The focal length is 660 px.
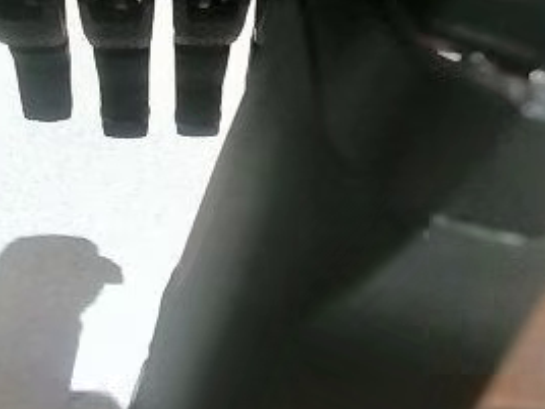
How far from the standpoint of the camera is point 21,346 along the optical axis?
55.2 centimetres

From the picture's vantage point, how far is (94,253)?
0.59 meters

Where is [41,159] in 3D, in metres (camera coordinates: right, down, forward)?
(-0.220, -0.041, 0.600)

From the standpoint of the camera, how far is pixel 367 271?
0.209 ft

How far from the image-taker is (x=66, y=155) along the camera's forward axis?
0.61m

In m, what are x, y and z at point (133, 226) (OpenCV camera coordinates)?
(-0.133, 0.022, 0.611)

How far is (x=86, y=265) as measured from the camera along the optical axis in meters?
0.59

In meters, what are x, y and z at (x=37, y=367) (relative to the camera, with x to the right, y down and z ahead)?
(-0.201, 0.139, 0.552)

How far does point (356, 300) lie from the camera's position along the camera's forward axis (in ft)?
0.21

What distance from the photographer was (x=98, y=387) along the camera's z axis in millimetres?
563

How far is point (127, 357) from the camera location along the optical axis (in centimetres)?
57.7

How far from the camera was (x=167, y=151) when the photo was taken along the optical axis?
64.1 cm
